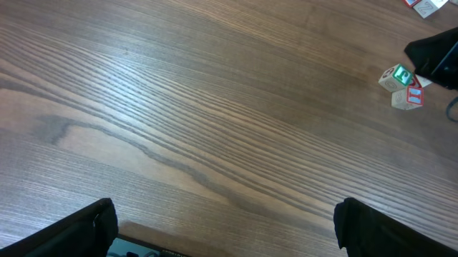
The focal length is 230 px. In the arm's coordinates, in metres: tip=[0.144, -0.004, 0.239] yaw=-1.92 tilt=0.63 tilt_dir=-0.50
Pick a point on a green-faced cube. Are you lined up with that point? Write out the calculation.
Green-faced cube: pixel (395, 81)
Where the gripper would land if lowered vertically: (210, 180)
Offset right in the image ≈ 0.291 m
Offset up in the image ≈ 0.159 m
Image right, in the arm's axes = (cos(yaw), sin(yaw)) = (cos(-1.92), sin(-1.92)) = (-0.342, -0.940)
Image up, in the arm's axes = (-sin(yaw), cos(yaw)) = (0.940, -0.342)
Move = offset right × image right + offset up × image up = 0.291 × (-0.342, -0.940) + 0.159 × (0.940, -0.342) = (0.050, -0.328) m
Target = tip + move = (0.144, -0.004) + (0.050, -0.328) = (0.194, -0.332) m
Length of the move = √(0.050² + (-0.328)²) = 0.332 m
Lined up (within 0.02 m)? 0.332 ≥ 0.02, so no
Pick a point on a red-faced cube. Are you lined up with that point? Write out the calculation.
Red-faced cube: pixel (408, 97)
Where the gripper would land if lowered vertically: (210, 180)
Offset right in the image ≈ 0.304 m
Offset up in the image ≈ 0.130 m
Image right, in the arm's axes = (cos(yaw), sin(yaw)) = (cos(-1.92), sin(-1.92)) = (-0.342, -0.940)
Image up, in the arm's axes = (-sin(yaw), cos(yaw)) = (0.940, -0.342)
Move = offset right × image right + offset up × image up = 0.304 × (-0.342, -0.940) + 0.130 × (0.940, -0.342) = (0.018, -0.330) m
Target = tip + move = (0.144, -0.004) + (0.018, -0.330) = (0.162, -0.334) m
Length of the move = √(0.018² + (-0.330)²) = 0.330 m
Lined up (within 0.02 m)? 0.330 ≥ 0.02, so no
